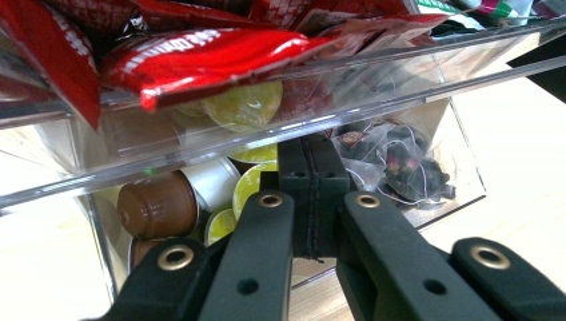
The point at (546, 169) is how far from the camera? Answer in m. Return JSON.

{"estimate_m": 0.361}

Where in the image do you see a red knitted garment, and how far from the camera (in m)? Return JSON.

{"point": null, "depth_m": null}

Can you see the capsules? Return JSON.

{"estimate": true}

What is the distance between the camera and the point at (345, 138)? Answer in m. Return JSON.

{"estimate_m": 0.222}

